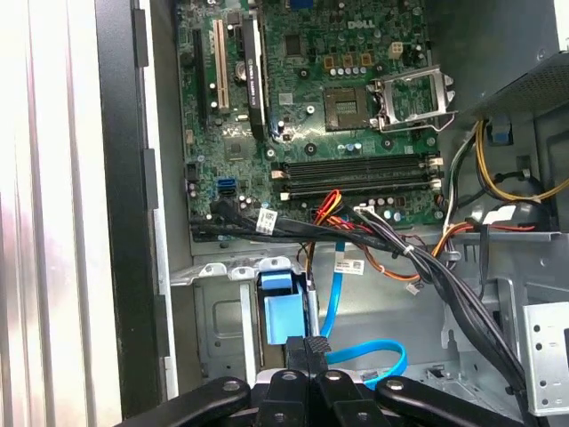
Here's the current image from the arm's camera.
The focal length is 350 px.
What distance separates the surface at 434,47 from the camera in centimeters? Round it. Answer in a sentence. From the lens, the surface at 434,47 is about 35 cm away.
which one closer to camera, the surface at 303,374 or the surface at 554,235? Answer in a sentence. Of the surface at 303,374 and the surface at 554,235, nearest the camera position is the surface at 303,374.
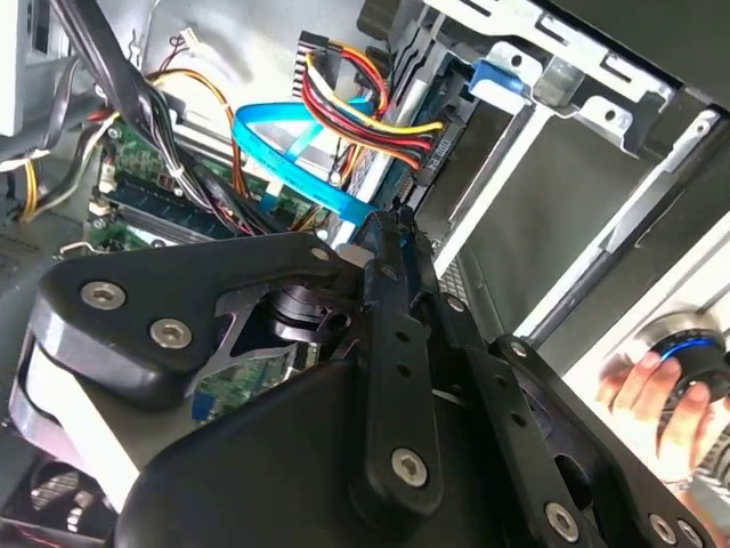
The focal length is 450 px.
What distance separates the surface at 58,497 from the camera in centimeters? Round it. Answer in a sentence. From the lens, the surface at 58,497 is about 31 cm away.
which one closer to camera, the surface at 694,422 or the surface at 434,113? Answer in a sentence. Of the surface at 694,422 and the surface at 434,113, nearest the camera position is the surface at 434,113.
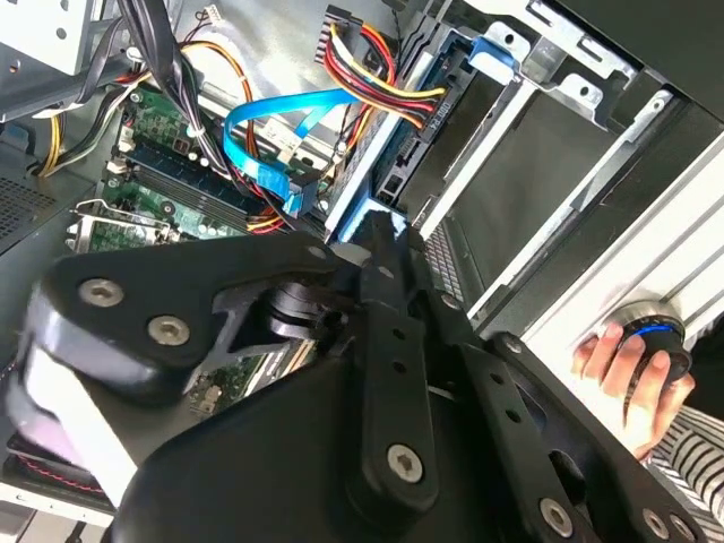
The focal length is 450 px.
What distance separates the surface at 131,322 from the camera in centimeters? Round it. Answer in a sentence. From the lens, the surface at 131,322 is about 7 cm away.
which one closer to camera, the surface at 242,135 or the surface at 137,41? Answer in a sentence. Of the surface at 242,135 and the surface at 137,41, nearest the camera position is the surface at 137,41.
